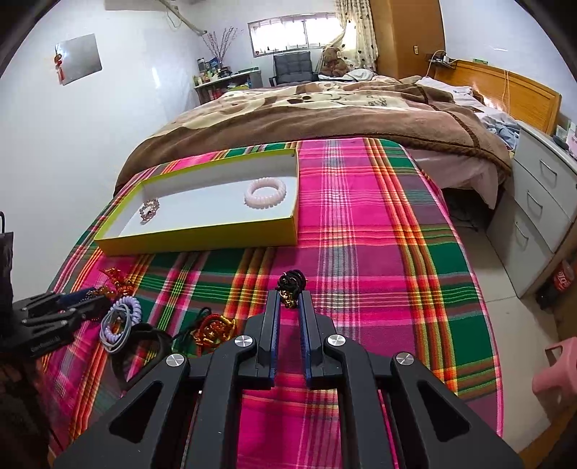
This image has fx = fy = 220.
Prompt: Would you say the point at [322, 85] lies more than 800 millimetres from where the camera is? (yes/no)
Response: yes

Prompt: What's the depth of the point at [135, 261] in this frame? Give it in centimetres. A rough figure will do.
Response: 22

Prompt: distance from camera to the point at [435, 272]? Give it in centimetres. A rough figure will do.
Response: 15

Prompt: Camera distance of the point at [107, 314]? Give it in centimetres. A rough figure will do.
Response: 16

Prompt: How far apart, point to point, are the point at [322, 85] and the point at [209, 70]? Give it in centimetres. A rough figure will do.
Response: 193

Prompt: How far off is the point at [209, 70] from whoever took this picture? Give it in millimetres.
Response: 2069

